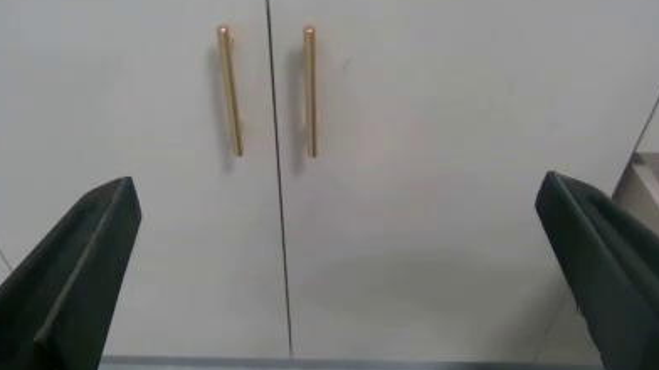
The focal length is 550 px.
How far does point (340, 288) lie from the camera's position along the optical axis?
0.81m

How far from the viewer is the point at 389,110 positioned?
603 mm

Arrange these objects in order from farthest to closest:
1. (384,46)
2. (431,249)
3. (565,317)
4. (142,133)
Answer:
1. (565,317)
2. (431,249)
3. (142,133)
4. (384,46)

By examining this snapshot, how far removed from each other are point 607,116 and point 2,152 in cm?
68.8

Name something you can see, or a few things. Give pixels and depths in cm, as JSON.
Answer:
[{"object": "cabinet doors", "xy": [268, 160], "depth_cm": 64.7}]

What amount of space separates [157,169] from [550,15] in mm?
453

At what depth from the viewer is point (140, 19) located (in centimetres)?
52.9

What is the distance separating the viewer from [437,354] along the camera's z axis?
929 millimetres

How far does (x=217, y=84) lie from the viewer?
22.75 inches

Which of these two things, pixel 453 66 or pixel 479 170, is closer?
pixel 453 66

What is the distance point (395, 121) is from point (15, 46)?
40.1 cm

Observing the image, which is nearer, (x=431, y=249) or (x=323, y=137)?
(x=323, y=137)

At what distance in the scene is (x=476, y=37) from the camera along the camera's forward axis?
1.803 ft

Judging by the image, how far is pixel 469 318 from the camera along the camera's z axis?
0.86 metres

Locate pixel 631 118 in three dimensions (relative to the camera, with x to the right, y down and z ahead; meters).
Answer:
(0.328, -0.071, 0.615)

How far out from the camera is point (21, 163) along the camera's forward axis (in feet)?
2.10

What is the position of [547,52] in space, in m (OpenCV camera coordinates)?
(0.215, -0.130, 0.561)

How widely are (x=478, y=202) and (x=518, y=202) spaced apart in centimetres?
5.0
